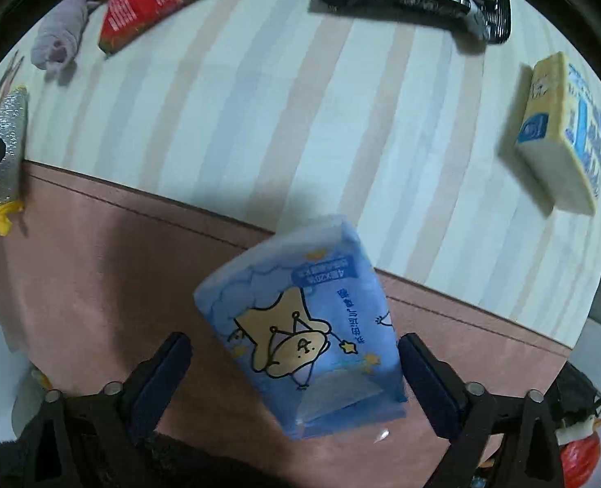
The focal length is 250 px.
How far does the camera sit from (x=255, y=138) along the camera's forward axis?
11.0 centimetres

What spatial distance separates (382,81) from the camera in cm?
10.4

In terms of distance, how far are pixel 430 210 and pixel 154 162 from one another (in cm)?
14.8

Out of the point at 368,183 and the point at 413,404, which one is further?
the point at 413,404

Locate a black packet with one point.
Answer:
[417, 1]

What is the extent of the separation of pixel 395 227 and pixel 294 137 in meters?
0.066

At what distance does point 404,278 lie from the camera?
0.127 m

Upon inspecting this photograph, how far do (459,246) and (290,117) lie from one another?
0.373 feet

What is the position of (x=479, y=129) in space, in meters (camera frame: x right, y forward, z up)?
(0.104, 0.108, 0.069)

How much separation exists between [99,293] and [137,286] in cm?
4.0

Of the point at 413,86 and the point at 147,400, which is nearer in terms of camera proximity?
the point at 147,400

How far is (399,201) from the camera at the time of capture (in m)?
0.118

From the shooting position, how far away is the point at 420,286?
0.128 metres

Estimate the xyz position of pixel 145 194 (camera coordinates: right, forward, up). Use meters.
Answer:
(-0.085, 0.117, 0.029)

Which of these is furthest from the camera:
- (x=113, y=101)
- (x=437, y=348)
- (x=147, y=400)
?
(x=437, y=348)

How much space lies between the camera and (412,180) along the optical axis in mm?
116

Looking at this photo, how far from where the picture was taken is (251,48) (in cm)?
9.8

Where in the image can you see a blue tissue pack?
[307,336]

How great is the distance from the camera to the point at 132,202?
0.119 m
